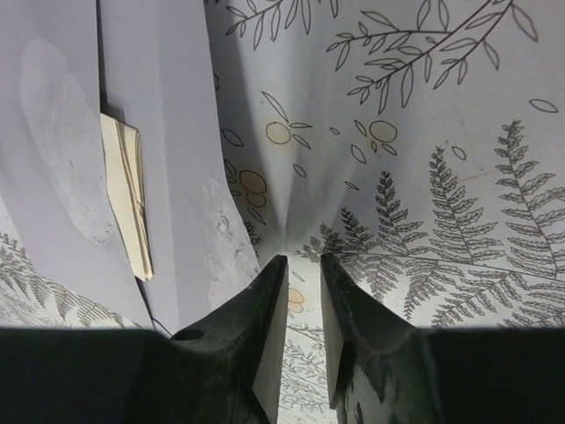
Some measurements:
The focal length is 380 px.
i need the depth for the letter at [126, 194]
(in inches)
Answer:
It's about 7 inches away.
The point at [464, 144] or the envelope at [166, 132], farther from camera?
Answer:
Looks like the envelope at [166, 132].
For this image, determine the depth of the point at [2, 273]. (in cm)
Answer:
I'd say 29 centimetres.
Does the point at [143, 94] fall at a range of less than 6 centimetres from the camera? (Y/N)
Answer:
N
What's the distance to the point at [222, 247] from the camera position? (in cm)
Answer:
Roughly 17 centimetres.
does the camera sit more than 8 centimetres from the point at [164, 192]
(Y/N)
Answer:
Y
